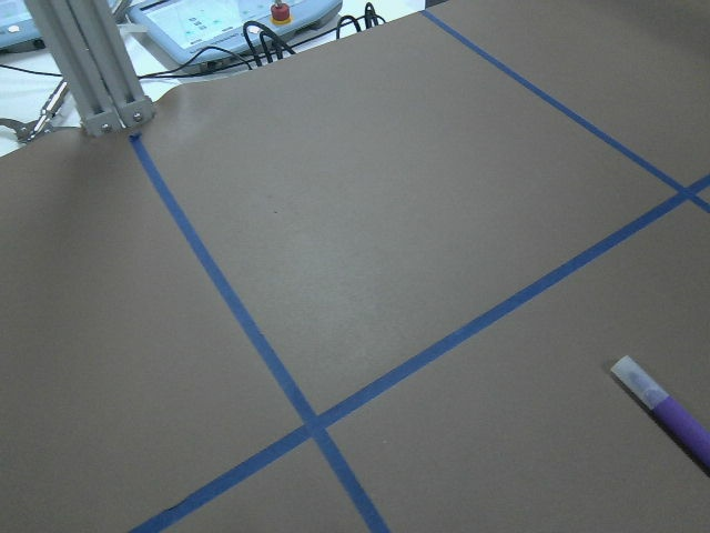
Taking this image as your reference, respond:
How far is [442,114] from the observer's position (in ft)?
1.762

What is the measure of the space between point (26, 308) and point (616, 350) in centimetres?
44.8

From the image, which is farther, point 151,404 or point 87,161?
point 87,161

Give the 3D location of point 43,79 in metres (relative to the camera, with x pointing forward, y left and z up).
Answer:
(0.766, 0.465, 0.283)

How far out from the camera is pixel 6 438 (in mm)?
339

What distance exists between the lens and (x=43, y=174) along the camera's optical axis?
1.607ft

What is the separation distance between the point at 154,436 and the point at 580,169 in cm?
42.8

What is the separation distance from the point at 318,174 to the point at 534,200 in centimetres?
19.8

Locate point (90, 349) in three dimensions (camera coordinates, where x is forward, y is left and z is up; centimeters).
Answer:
(37.8, 19.5, -5.9)

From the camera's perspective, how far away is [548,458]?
12.90 inches

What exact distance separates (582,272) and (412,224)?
144mm

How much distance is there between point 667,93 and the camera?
0.553 m

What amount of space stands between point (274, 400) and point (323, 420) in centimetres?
3.7

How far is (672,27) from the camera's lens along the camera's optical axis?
63.2 centimetres

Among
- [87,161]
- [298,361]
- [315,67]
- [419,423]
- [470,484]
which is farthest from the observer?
[315,67]

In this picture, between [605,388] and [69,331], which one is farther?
[69,331]

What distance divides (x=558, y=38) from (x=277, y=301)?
484mm

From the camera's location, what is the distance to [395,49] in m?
0.612

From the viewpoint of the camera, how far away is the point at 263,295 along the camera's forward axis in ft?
1.327

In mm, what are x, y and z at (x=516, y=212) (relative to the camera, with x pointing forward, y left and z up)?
(455, -143, 50)

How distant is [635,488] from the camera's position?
31.6 centimetres

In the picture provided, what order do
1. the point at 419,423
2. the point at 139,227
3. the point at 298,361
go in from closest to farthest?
the point at 419,423, the point at 298,361, the point at 139,227

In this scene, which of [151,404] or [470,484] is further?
[151,404]
